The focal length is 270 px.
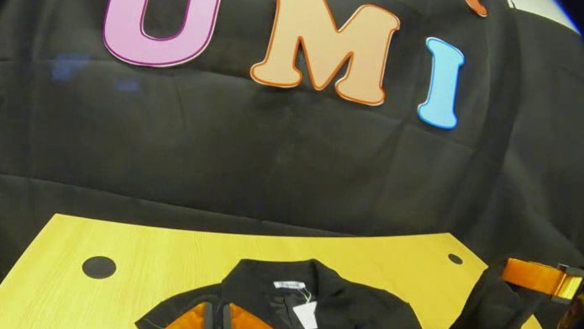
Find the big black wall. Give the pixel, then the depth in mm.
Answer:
(206, 144), 531 mm

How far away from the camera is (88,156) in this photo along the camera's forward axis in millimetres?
458

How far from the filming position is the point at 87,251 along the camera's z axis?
0.945ft

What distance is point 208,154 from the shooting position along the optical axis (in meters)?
0.54

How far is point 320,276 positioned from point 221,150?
1.132ft

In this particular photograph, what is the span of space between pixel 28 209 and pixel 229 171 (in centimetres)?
54.8

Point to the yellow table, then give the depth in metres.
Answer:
[54,321], 0.153 metres

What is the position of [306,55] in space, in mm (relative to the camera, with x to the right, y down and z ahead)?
(42, -254, 515)

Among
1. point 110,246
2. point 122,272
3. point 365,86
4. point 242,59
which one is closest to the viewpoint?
point 122,272

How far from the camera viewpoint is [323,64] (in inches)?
20.87

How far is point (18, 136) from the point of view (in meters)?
0.37

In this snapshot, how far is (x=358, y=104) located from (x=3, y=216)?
956 mm

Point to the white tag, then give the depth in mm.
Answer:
[306, 315], 296 mm

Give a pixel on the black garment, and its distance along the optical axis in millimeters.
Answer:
(356, 321), 300 millimeters

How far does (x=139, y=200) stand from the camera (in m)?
0.53

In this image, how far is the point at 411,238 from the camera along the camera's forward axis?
0.65 meters

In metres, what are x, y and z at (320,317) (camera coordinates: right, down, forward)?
(0.051, 0.222, 0.295)

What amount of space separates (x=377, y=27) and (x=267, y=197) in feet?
1.73

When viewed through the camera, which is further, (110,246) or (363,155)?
(363,155)

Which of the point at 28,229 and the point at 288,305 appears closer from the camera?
the point at 288,305

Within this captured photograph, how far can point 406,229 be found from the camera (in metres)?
0.77
